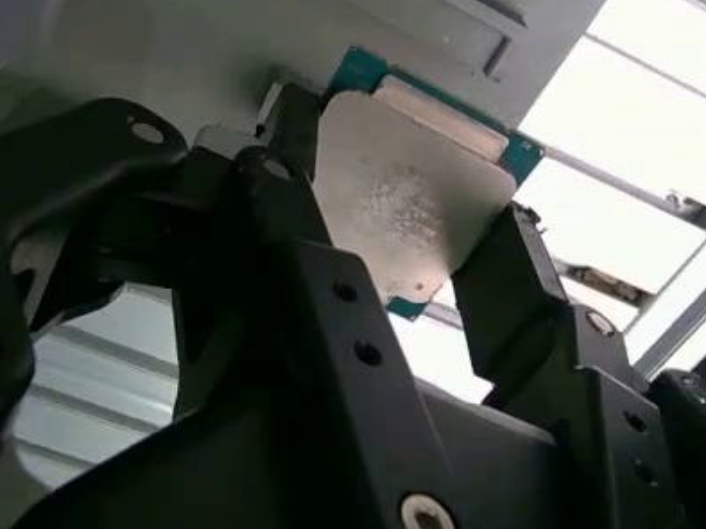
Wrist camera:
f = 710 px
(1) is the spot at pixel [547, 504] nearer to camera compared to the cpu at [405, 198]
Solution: Yes.
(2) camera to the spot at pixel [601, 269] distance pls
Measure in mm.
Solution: ~262 millimeters.
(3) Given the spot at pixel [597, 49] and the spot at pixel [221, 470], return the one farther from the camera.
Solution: The spot at pixel [597, 49].
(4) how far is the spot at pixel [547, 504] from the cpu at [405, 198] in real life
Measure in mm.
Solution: ~74 millimeters.
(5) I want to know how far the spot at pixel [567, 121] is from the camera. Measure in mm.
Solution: ~227 millimeters.
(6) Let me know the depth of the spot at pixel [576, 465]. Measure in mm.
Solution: ~88 millimeters.
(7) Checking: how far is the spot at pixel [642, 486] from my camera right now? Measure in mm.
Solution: ~83 millimeters.
